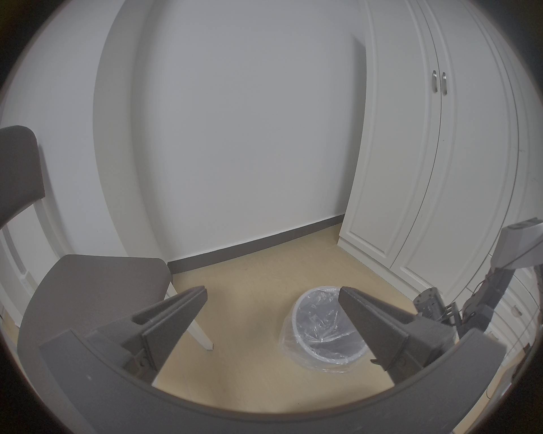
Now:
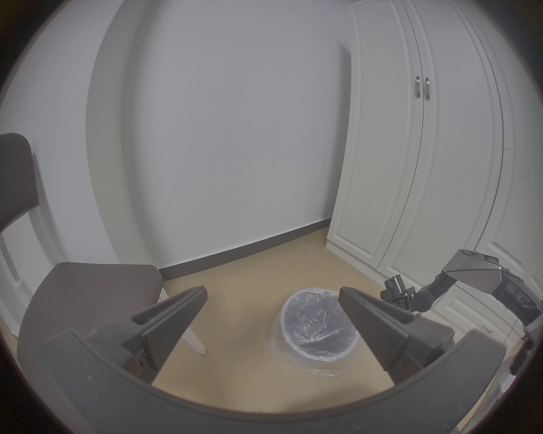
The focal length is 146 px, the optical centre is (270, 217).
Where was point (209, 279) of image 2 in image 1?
[218, 273]
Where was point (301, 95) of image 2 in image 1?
[315, 87]
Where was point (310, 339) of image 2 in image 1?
[320, 340]
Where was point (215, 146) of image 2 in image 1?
[227, 138]
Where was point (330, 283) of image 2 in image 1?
[342, 282]
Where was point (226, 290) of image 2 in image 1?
[235, 285]
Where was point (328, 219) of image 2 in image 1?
[341, 215]
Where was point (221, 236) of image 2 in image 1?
[232, 230]
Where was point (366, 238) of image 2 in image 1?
[380, 236]
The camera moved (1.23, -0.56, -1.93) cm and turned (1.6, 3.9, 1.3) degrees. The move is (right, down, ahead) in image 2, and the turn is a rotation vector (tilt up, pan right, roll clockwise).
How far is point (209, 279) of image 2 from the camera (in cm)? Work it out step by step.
In image 1: (218, 273)
Lens distortion: too large to triangulate
Depth ≈ 72.4 cm
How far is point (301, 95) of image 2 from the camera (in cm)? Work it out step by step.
In image 1: (315, 87)
Lens distortion: too large to triangulate
Depth ≈ 67.7 cm
